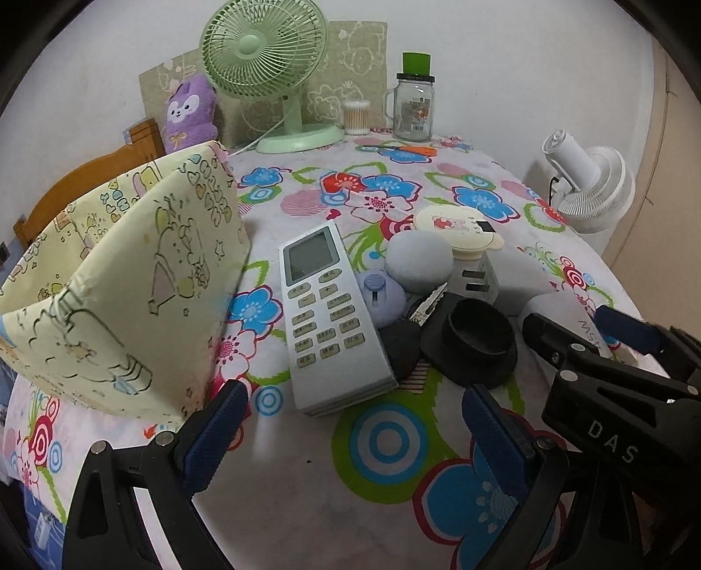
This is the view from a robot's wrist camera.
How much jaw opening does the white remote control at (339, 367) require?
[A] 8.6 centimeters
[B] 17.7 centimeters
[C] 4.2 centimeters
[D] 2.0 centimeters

[C]

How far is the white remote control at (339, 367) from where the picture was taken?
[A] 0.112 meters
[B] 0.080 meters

[A]

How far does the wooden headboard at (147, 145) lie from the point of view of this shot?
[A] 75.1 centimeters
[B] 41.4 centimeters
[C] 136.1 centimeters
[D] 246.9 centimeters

[B]

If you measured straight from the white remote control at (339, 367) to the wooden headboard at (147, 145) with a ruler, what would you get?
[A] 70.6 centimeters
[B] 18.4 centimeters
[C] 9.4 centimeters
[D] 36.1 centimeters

[A]

